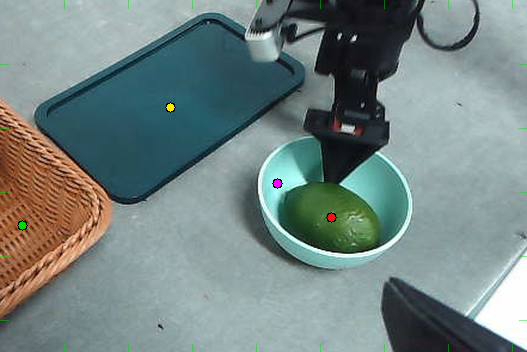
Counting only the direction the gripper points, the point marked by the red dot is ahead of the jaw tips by 11.5 inches.
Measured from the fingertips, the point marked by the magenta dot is 14.2 inches away.
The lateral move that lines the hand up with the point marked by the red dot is 4.6 inches right.
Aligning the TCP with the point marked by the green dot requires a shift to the left.
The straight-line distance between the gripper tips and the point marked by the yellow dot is 17.3 inches.
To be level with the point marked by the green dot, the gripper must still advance 12.1 inches.
